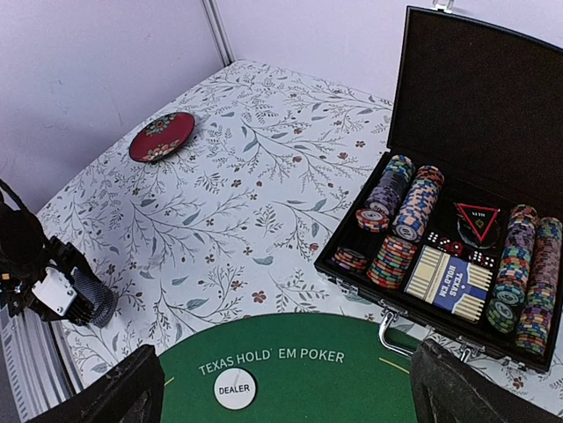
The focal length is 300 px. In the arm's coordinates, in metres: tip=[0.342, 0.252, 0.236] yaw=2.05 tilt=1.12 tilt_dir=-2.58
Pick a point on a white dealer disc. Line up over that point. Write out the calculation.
White dealer disc: at (235, 385)
Where the gripper would land: (327, 394)
Gap right in the picture ≈ -0.098 m
Gap up in the picture ≈ 0.014 m
Picture right, in the arm's axes = (cos(yaw), sin(yaw)) = (cos(2.05), sin(2.05)) = (-0.461, 0.887)
Picture up, in the arm's axes = (-sin(yaw), cos(yaw)) = (-0.887, -0.461)
Move = gap right × picture right + gap up × picture up = -0.098 × (-0.461, 0.887) + 0.014 × (-0.887, -0.461) = (0.033, -0.093) m
Target = tip + move = (0.342, 0.252) + (0.033, -0.093) = (0.375, 0.159) m
Distance to move = √(0.033² + (-0.093)²) = 0.099 m
Lined up to begin with (within 0.02 m)? 0.099 ≥ 0.02, so no
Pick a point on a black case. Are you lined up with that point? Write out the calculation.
Black case: at (478, 112)
Where the gripper would land: (327, 394)
Gap right in the picture ≈ 0.232 m
Gap up in the picture ≈ 0.265 m
Picture right, in the arm's axes = (cos(yaw), sin(yaw)) = (cos(2.05), sin(2.05)) = (-0.461, 0.887)
Picture up, in the arm's axes = (-sin(yaw), cos(yaw)) = (-0.887, -0.461)
Move = gap right × picture right + gap up × picture up = 0.232 × (-0.461, 0.887) + 0.265 × (-0.887, -0.461) = (-0.342, 0.084) m
Target = tip + move = (0.342, 0.252) + (-0.342, 0.084) = (0.000, 0.336) m
Distance to move = √((-0.342)² + 0.084²) = 0.352 m
Lined up (within 0.02 m)? 0.352 ≥ 0.02, so no
